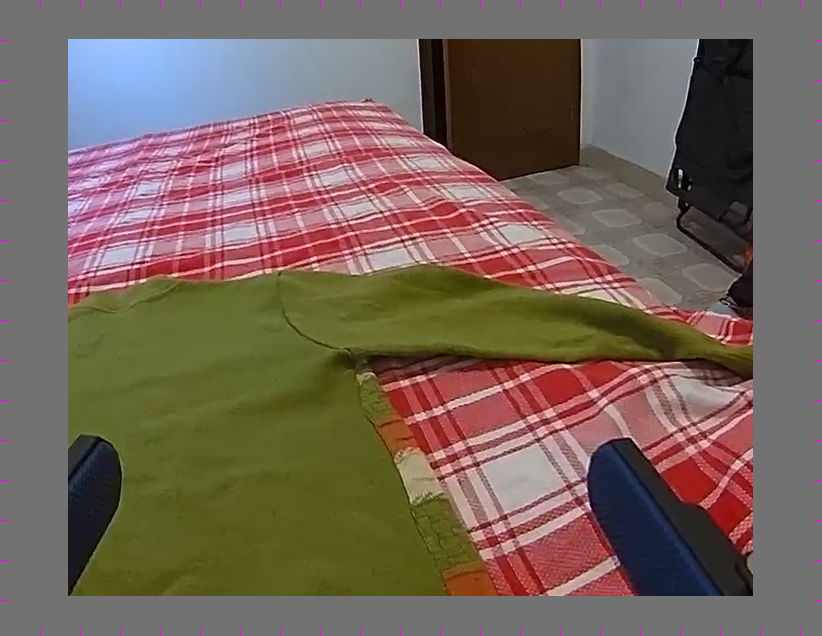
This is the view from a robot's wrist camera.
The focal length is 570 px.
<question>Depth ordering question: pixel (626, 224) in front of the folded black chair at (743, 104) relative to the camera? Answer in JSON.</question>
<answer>{"result": false}</answer>
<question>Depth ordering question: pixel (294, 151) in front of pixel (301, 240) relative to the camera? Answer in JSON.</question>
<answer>{"result": false}</answer>
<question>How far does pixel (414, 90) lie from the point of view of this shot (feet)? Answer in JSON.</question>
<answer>{"result_ft": 8.1}</answer>
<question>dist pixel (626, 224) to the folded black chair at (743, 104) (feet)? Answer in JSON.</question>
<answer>{"result_ft": 2.4}</answer>
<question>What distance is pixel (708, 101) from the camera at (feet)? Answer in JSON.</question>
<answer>{"result_ft": 5.8}</answer>
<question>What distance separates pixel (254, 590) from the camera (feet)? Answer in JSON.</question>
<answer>{"result_ft": 0.9}</answer>
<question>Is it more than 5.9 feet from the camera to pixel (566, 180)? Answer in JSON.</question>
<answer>{"result": true}</answer>
